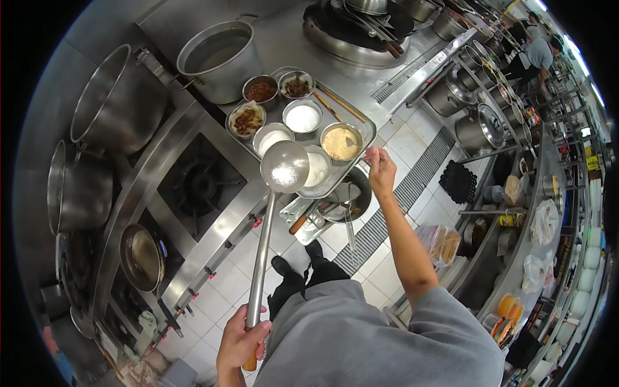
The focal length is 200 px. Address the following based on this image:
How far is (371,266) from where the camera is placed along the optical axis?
1410mm

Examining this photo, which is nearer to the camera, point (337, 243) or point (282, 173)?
point (282, 173)

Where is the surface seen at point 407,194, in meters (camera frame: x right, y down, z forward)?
(0.733, -0.095, 1.465)

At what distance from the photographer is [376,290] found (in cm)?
139.6

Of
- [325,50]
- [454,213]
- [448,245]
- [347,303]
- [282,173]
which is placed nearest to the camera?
[347,303]

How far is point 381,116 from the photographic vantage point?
64.8cm

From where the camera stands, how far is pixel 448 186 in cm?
142.4

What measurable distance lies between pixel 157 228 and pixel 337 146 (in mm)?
749

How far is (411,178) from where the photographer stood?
145.2 cm

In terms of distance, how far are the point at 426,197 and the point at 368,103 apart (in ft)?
3.67

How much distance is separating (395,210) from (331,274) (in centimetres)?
38.0

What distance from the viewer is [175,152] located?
0.62 meters

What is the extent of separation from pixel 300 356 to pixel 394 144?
1573 millimetres

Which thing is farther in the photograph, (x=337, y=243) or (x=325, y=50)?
(x=337, y=243)

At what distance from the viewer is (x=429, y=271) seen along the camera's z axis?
355 mm

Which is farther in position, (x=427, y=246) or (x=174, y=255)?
(x=427, y=246)

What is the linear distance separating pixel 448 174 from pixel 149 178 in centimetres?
201.8

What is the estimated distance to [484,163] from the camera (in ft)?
5.00

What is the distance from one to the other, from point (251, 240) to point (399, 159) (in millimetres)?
1306

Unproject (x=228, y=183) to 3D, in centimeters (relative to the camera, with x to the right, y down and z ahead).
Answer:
(-30.2, -7.9, 63.3)

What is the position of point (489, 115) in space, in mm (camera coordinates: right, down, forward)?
(1327, -697, 944)

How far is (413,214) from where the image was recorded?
145.7 cm

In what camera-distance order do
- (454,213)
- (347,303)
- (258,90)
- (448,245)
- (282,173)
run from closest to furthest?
(347,303)
(282,173)
(258,90)
(448,245)
(454,213)
